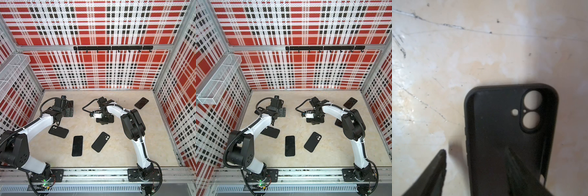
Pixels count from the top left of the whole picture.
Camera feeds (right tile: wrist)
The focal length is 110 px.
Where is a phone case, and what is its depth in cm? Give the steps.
Location: (499, 122)
Endpoints: (466, 139), (553, 139)
Apparent size = 553 - 466 = 87 px
Physical size ≈ 8.0 cm
Depth = focal length * physical size / apparent size = 110 * 8.0 / 87 = 10.1 cm
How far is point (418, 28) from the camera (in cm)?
7.8
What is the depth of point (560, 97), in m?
0.097
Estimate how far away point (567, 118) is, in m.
0.103
